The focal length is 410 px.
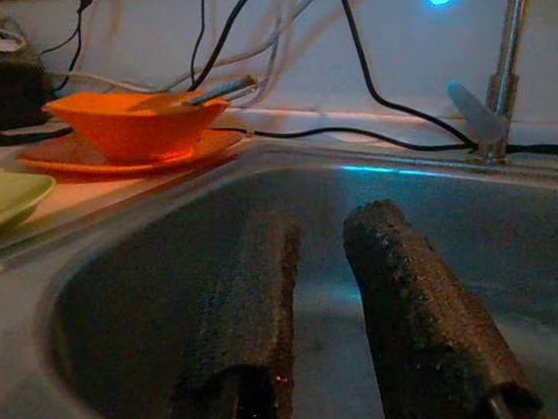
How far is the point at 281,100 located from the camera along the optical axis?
0.523m

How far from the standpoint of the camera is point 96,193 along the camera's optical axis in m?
0.323

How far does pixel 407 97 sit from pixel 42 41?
59.1 cm

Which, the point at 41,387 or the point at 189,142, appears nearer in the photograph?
the point at 41,387

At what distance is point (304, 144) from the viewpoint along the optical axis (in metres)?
0.474

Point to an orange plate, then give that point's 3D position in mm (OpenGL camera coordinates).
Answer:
(123,152), at (-151, 55, -395)

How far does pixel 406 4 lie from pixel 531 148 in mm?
204

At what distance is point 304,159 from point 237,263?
36.7 cm

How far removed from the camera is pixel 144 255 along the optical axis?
0.908 feet

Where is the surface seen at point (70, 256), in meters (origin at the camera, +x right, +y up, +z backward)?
(-0.115, -0.026, -0.227)

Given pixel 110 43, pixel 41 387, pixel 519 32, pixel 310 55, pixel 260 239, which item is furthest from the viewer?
pixel 110 43

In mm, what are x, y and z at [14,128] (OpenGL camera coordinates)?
(-392, 120, -607)

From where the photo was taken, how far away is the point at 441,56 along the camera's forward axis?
42.4cm

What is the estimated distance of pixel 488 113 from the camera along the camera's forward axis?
361mm

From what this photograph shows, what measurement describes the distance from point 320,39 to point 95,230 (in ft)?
1.139

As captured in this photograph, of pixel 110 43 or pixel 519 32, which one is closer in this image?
pixel 519 32

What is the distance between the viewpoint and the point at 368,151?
1.483 feet

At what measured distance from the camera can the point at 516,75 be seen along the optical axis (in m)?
0.373
